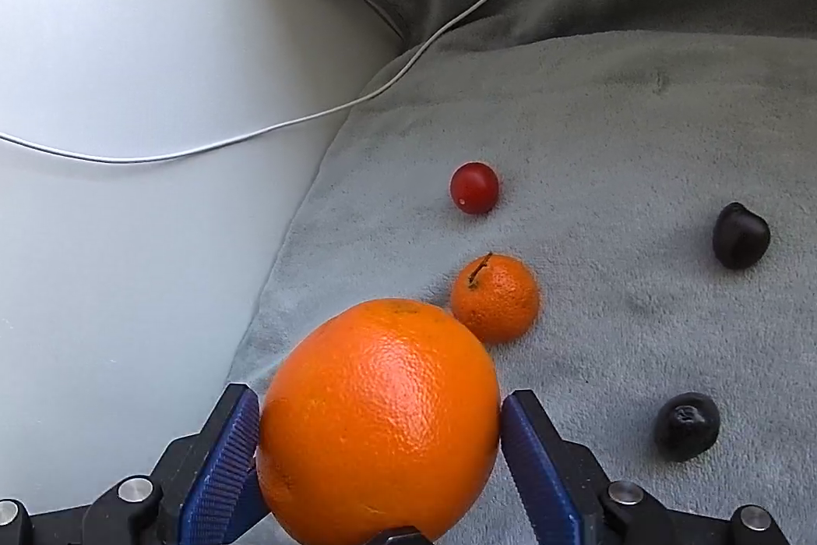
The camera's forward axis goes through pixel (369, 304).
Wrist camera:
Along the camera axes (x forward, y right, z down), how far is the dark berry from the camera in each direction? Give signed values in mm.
(121, 98, 47)
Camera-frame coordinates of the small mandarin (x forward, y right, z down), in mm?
(182, 47, 10)
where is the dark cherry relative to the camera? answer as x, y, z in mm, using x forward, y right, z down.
(132, 128, -13)
